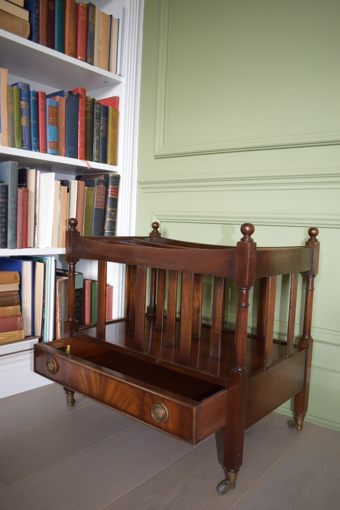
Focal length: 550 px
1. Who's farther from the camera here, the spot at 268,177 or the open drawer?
spot at 268,177
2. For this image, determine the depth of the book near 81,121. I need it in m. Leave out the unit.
1.67
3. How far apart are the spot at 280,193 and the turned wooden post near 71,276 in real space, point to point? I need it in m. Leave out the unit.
0.60
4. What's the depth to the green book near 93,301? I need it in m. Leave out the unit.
1.77
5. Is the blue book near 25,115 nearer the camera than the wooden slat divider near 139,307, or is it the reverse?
wooden slat divider
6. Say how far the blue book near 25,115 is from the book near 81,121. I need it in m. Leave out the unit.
0.19
